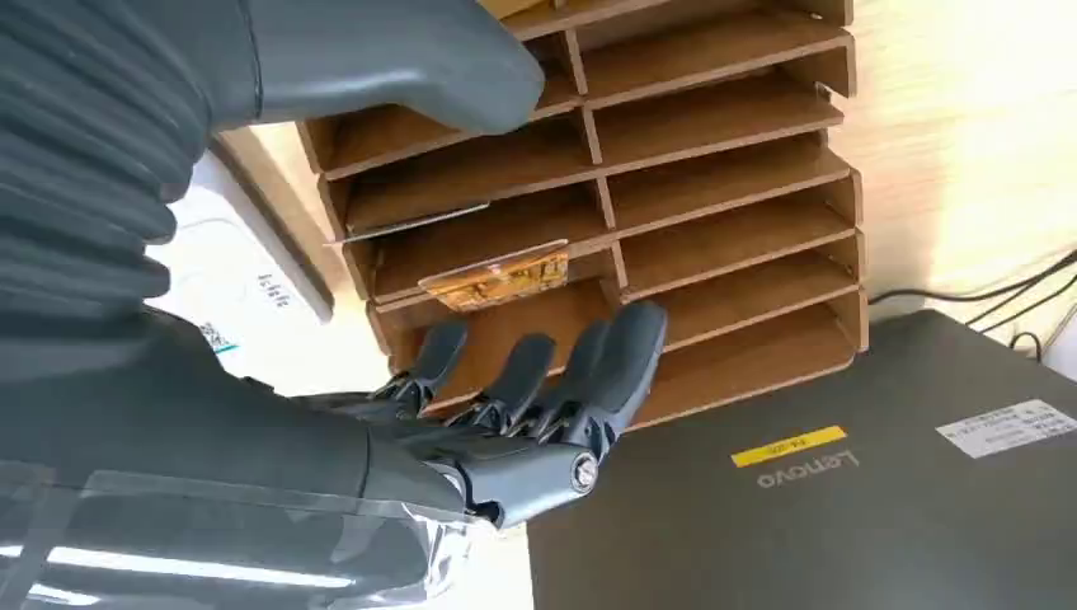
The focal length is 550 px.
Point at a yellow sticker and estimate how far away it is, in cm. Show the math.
Position in the image: (828, 435)
Opposite edges: (734, 462), (843, 430)
Span in pixels = √((843 - 734)² + (462 - 430)²) = 114 px
Real span ≈ 7.6 cm
Distance from the camera = focal length · real span / span in pixels = 550 · 7.6 / 114 = 36.7 cm
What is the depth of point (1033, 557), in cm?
26.0
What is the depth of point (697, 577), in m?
0.298
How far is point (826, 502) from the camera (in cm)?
31.8
